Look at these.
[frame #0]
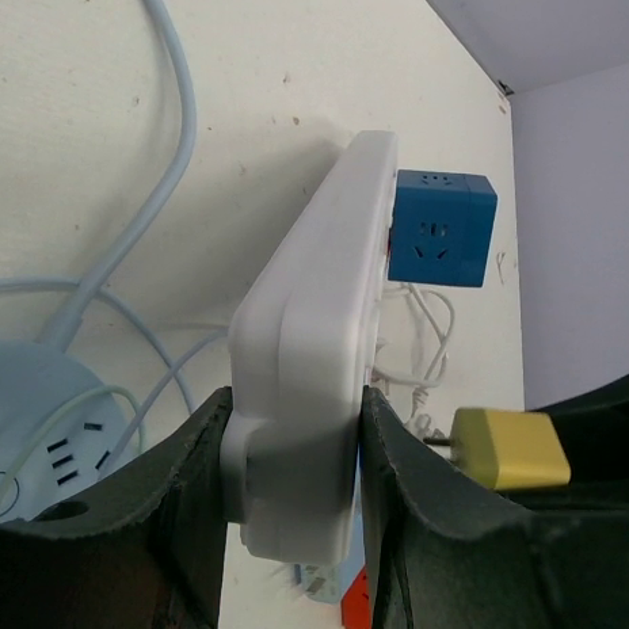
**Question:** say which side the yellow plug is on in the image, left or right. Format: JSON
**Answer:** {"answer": "right"}

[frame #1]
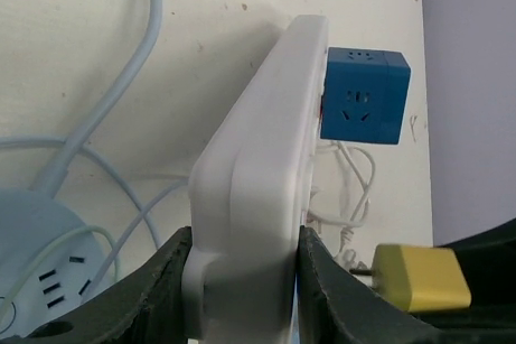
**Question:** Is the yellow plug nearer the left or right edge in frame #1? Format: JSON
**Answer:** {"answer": "right"}

